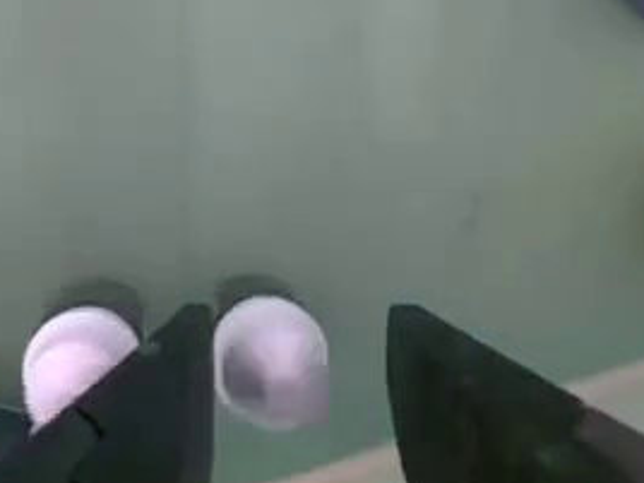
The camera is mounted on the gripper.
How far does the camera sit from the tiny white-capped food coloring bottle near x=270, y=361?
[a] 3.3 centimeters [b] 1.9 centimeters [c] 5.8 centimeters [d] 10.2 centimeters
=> [d]
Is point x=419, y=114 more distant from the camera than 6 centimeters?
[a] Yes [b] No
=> [a]
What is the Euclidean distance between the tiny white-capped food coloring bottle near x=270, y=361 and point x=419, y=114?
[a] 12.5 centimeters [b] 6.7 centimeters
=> [b]
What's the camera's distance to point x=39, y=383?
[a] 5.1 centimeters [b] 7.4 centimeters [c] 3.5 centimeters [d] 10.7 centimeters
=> [d]
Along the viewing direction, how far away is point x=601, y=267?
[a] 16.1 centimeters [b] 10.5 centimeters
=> [a]
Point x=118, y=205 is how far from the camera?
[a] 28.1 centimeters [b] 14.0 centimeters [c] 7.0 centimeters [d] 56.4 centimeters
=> [b]
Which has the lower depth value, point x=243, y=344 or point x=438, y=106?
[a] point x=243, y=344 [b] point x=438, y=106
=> [a]
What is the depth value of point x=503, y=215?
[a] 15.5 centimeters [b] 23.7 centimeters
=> [a]
